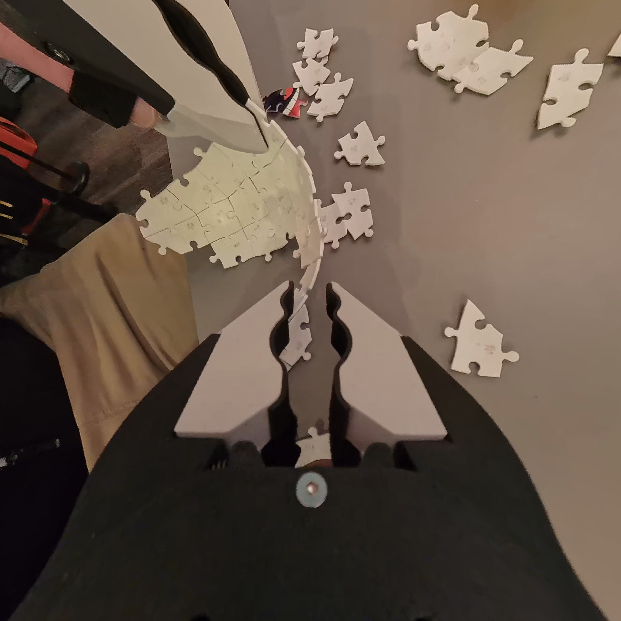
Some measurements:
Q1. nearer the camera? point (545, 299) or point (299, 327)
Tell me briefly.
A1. Point (545, 299), by the look of it.

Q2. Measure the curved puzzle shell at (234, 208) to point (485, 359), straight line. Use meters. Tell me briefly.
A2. Around 0.197 m, point to point.

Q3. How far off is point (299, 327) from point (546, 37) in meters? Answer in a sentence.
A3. I'd say 0.236 m.

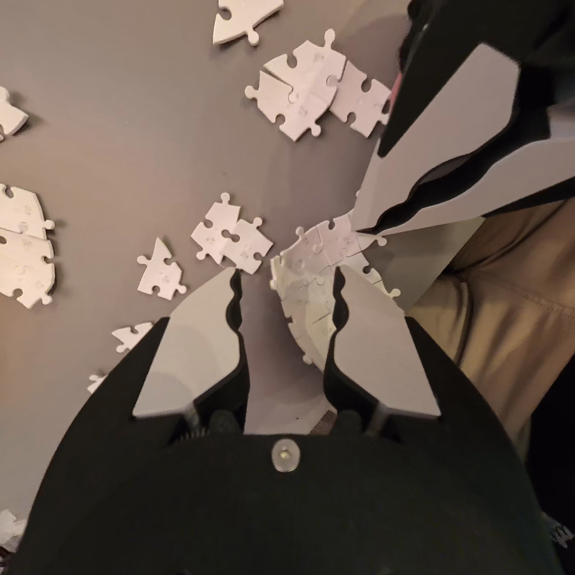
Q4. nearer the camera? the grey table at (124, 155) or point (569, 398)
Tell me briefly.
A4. The grey table at (124, 155), by the look of it.

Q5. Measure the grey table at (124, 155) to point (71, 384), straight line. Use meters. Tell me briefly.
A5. Around 0.178 m, point to point.

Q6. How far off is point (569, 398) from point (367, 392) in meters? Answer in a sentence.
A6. I'd say 0.267 m.

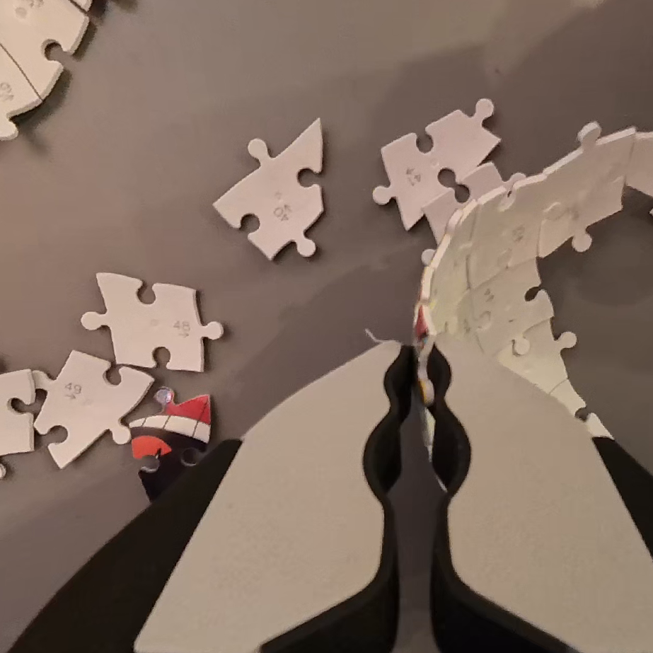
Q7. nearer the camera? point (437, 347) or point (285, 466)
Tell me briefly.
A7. Point (285, 466), by the look of it.

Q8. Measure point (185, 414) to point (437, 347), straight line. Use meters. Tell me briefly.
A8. Around 0.103 m, point to point.

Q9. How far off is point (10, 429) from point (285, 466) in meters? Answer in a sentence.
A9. I'd say 0.138 m.

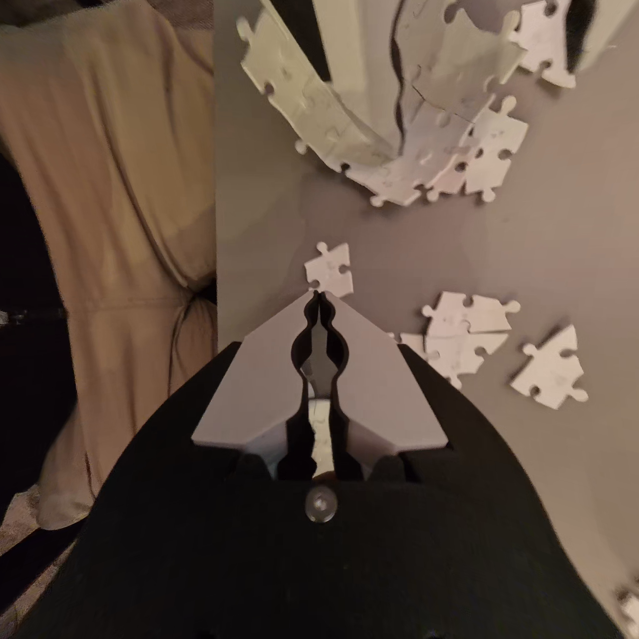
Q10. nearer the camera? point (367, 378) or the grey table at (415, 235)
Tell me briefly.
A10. Point (367, 378), by the look of it.

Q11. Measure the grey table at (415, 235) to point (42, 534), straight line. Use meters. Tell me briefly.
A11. Around 0.462 m, point to point.

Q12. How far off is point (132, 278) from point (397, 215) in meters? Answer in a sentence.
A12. I'd say 0.228 m.

